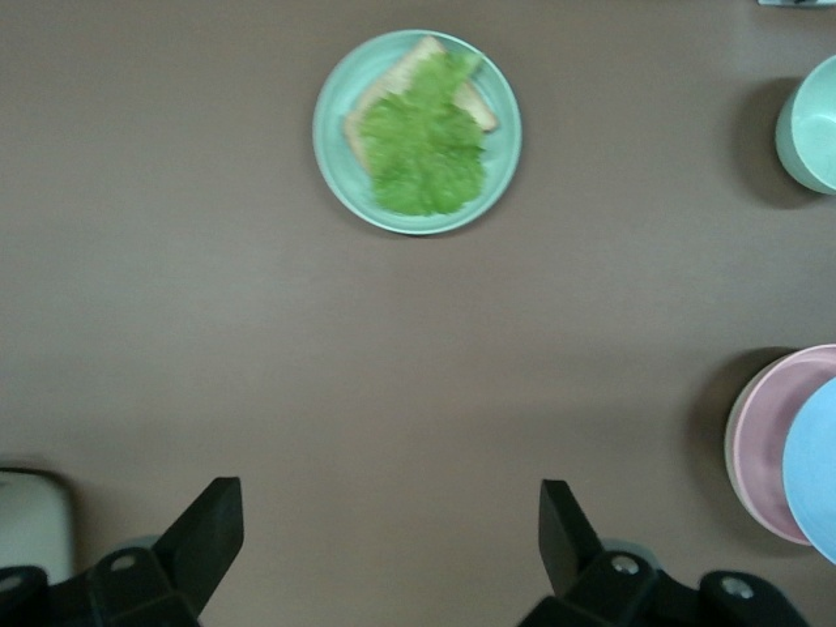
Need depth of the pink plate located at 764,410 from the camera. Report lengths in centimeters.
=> approx. 48.3 cm
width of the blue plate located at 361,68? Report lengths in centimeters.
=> approx. 20.3 cm
